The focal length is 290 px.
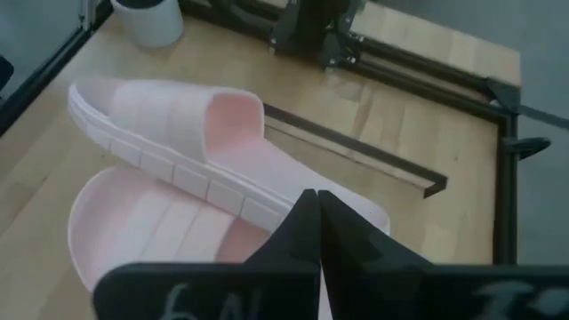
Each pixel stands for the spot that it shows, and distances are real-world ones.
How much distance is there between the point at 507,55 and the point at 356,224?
685mm

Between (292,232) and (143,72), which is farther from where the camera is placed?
(143,72)

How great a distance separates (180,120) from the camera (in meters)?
0.173

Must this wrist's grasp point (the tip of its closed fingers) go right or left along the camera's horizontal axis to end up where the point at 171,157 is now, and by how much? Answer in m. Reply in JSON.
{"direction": "left", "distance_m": 0.082}

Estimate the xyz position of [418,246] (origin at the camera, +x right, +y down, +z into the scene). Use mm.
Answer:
(190, 125, 406)

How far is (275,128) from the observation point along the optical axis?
459 millimetres

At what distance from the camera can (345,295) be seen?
0.068m

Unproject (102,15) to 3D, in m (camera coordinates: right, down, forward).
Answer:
(-0.322, -0.254, 0.508)

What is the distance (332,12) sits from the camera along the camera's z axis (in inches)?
17.09

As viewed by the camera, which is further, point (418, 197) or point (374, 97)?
point (374, 97)

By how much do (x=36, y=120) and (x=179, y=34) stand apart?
256mm

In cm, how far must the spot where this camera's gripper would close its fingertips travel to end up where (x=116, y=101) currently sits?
15.6

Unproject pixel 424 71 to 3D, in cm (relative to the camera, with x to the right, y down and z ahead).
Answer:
(25.6, -15.8, 52.4)

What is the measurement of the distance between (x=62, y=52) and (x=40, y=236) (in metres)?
0.297

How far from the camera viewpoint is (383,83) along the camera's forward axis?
1.684 feet

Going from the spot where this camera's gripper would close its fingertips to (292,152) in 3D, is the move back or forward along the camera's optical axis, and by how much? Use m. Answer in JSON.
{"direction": "forward", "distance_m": 0.337}

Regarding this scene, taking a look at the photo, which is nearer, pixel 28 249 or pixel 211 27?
pixel 28 249

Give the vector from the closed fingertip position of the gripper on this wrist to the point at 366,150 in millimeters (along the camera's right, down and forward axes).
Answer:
(121, -31, 350)

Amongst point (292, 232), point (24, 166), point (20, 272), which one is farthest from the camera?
point (24, 166)

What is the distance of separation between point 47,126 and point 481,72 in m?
0.740

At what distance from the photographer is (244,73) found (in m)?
0.493

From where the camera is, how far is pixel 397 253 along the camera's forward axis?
0.062 metres

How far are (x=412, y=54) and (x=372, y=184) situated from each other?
0.865 feet

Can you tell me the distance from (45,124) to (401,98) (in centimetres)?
56.6

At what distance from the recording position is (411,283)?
0.132ft

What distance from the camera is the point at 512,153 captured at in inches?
18.25

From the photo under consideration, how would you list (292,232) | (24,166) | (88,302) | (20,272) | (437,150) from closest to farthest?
(88,302) → (292,232) → (20,272) → (24,166) → (437,150)
